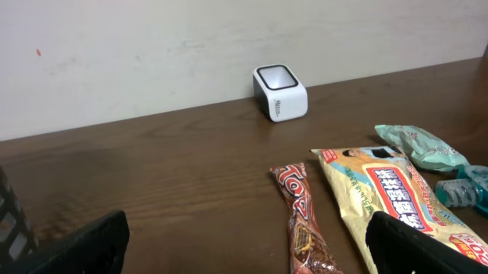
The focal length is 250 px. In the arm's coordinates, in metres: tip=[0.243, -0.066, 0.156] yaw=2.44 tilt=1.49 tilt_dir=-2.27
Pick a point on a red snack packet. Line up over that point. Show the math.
Red snack packet: at (313, 259)
Where the gripper would land: below the picture
Error right in the picture ≈ 0.057 m
Error up in the picture ≈ 0.078 m
Picture right, in the arm's axes = (cos(yaw), sin(yaw)) = (cos(2.44), sin(2.44)) = (-0.764, 0.645)
Picture up, in the arm's axes = (-sin(yaw), cos(yaw)) = (-0.645, -0.764)
Move = error right × picture right + error up × picture up = 0.057 × (-0.764, 0.645) + 0.078 × (-0.645, -0.764) = (-0.094, -0.023) m
New position = tip + move = (0.243, -0.066) + (-0.094, -0.023) = (0.149, -0.089) m
Length of the move = √((-0.094)² + (-0.023)²) = 0.097 m
Lined up already (within 0.02 m)? 0.097 ≥ 0.02, so no
